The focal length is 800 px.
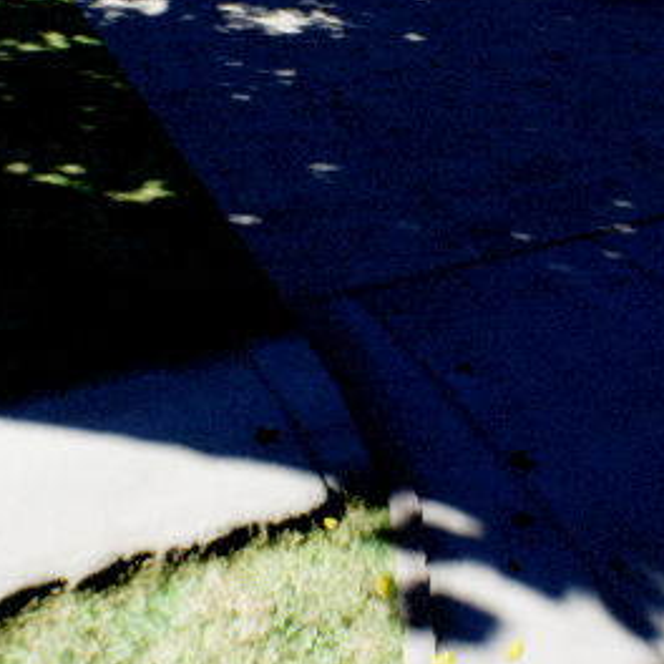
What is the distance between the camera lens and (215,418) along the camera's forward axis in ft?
14.4

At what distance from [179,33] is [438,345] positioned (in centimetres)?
614

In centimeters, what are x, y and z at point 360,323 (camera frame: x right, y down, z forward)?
(19, -9, 522)

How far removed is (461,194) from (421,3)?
578 cm

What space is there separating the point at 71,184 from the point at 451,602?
4.33 m

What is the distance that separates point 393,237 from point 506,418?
1.97 m

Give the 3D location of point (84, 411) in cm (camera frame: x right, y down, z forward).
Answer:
(-128, 37, 435)

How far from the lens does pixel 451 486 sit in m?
4.21

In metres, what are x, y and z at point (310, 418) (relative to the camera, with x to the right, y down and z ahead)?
(-0.11, 0.42, 4.43)

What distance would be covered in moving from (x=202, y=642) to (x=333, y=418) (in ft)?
4.40

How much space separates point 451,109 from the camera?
8.13m

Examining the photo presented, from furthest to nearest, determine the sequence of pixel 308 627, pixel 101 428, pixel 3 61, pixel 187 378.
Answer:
pixel 3 61, pixel 187 378, pixel 101 428, pixel 308 627

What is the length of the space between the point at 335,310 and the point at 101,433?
5.66 feet

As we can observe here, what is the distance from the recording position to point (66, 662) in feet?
11.0

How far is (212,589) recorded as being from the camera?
3.64m

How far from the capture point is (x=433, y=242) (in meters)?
6.07

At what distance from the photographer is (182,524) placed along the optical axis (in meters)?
3.87

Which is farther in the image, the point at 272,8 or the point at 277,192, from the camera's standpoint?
the point at 272,8

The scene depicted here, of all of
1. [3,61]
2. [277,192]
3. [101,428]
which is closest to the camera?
[101,428]

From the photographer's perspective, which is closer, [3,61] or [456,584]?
[456,584]

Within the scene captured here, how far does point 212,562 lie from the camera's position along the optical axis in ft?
12.3

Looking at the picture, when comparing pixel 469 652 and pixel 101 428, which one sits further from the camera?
pixel 101 428

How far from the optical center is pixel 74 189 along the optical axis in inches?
247
